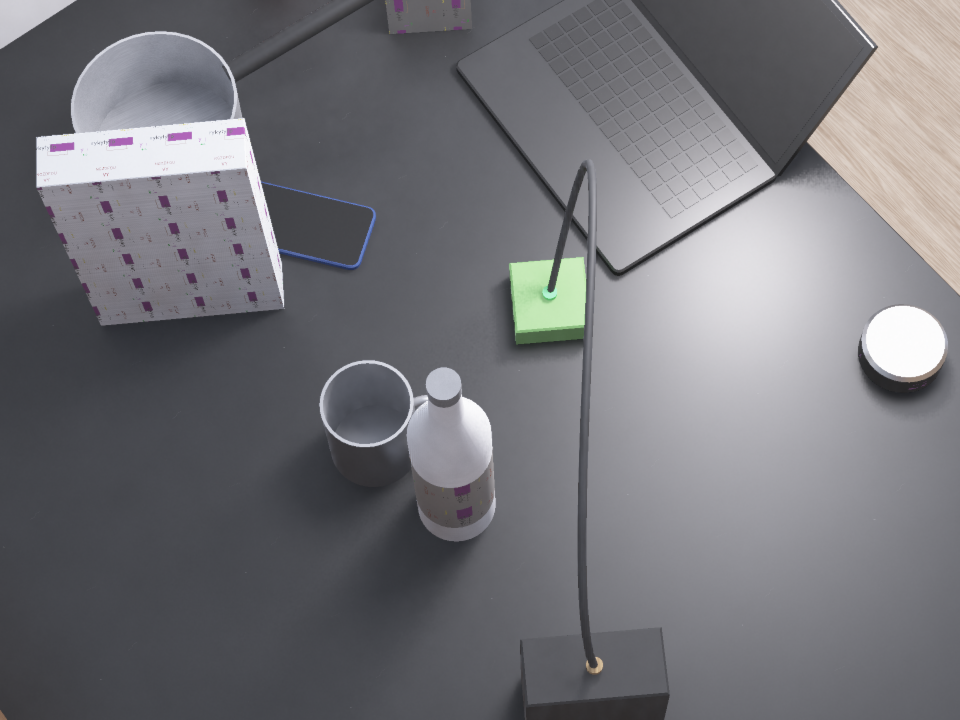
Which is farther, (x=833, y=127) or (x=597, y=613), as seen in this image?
(x=833, y=127)

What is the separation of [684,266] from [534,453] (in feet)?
0.843

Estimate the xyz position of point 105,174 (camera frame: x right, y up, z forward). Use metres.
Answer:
(-0.334, 0.165, 1.822)

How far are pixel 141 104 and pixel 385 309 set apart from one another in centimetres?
36.1

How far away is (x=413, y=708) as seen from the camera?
6.298ft

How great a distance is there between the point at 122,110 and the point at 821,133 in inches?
54.82

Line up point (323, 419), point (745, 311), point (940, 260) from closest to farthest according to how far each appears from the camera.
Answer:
point (323, 419)
point (745, 311)
point (940, 260)

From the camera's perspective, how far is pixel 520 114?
7.094ft

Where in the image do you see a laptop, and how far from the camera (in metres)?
(665, 104), 2.162 metres

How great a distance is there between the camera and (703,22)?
84.56 inches

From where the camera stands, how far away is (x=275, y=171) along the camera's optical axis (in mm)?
2156

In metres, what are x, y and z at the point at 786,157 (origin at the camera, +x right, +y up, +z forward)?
(0.316, 0.209, 2.109)

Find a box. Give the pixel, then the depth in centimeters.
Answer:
(163, 220), 189.6 centimeters

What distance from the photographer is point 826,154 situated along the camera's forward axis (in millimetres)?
3211

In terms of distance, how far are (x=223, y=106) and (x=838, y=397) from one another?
71.8 cm

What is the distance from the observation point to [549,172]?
2.133m

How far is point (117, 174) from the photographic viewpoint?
182.2 centimetres

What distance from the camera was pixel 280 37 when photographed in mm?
2098

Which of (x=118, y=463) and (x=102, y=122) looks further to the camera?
(x=102, y=122)
